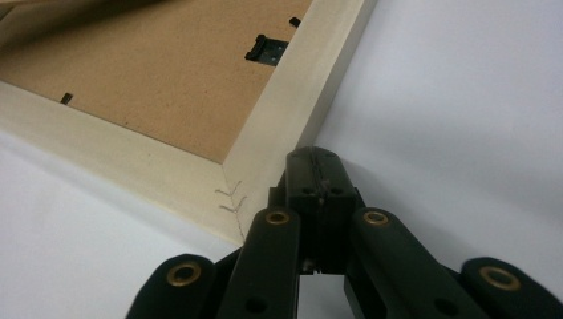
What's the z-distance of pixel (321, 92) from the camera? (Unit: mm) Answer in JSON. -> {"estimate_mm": 116}
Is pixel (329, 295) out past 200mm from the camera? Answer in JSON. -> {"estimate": false}
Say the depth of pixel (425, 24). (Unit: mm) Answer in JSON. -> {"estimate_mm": 143}
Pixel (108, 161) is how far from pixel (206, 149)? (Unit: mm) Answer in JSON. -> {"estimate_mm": 49}
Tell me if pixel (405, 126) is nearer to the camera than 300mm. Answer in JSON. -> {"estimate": true}
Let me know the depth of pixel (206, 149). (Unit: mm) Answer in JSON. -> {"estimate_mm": 138}
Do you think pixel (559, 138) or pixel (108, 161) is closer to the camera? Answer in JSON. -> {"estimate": "pixel (559, 138)"}
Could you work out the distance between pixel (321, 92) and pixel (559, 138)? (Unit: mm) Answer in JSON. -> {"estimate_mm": 88}
